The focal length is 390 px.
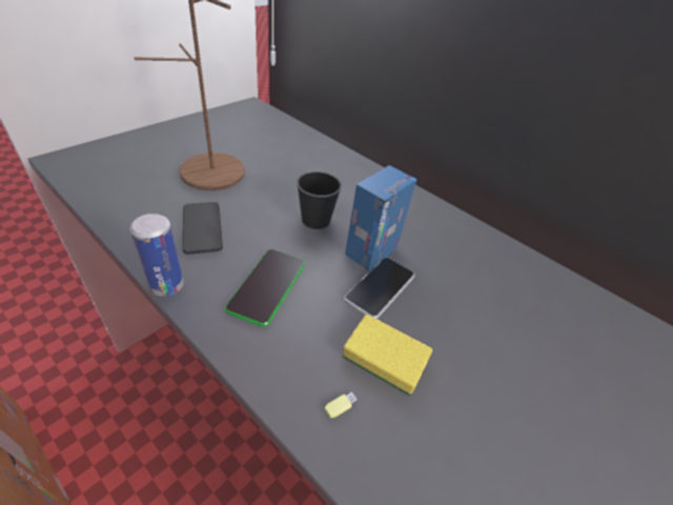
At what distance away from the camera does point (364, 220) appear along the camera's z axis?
66.8 centimetres

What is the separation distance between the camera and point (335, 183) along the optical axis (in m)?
0.780

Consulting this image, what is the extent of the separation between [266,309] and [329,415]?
0.640 feet

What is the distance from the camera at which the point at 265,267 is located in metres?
0.693

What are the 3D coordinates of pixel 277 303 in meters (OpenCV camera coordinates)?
(-0.097, 0.083, 0.638)

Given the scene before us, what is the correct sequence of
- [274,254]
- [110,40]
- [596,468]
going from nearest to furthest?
1. [596,468]
2. [274,254]
3. [110,40]

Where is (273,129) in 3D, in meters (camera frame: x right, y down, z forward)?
(-0.175, -0.342, 1.088)

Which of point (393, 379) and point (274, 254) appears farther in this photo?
point (274, 254)

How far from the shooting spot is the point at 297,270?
0.696m

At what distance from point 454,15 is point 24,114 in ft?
3.012

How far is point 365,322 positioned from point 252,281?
20.7 centimetres

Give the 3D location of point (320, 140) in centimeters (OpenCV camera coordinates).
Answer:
(-4.5, -30.8, 107.2)

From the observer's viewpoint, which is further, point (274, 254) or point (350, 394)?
point (274, 254)

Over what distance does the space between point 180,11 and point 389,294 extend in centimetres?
84.7

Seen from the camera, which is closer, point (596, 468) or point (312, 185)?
point (596, 468)

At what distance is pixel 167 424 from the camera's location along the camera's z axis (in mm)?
1239

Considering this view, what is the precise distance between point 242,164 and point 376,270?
1.413 feet

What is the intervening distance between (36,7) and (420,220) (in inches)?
34.04

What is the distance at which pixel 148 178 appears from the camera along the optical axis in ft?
2.830

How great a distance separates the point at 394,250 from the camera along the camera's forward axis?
774 millimetres

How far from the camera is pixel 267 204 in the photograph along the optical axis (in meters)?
0.839

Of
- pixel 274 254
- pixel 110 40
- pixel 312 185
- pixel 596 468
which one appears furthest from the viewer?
pixel 110 40

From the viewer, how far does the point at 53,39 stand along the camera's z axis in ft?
2.598
